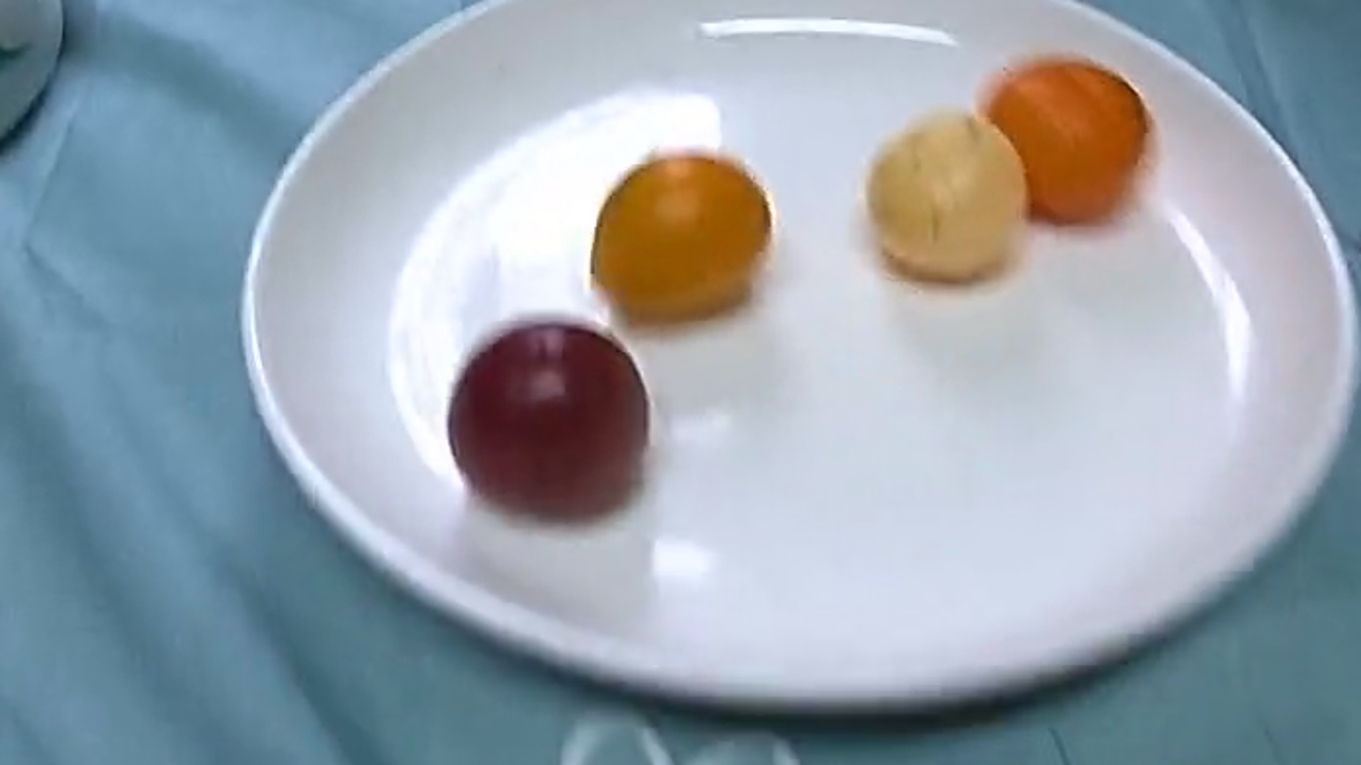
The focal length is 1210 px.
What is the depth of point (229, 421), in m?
0.256
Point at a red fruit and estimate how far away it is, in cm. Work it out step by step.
Position in the image: (552, 421)
Endpoints: (548, 319), (548, 525)
Apparent span = 525 - 319 = 206 px
True span ≈ 3.9 cm
Distance from the camera = focal length · true span / apparent span = 1210 · 3.9 / 206 = 22.9 cm
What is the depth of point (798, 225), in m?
0.293
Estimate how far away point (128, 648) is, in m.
0.220
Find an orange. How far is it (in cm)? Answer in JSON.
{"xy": [1064, 137], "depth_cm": 27.3}
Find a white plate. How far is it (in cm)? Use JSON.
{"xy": [1178, 593], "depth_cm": 19.8}
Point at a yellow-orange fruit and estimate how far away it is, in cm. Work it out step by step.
Position in the image: (683, 235)
Endpoints: (593, 239), (771, 239)
Apparent span = 771 - 593 = 178 px
True span ≈ 3.9 cm
Distance from the camera = focal length · true span / apparent span = 1210 · 3.9 / 178 = 26.5 cm
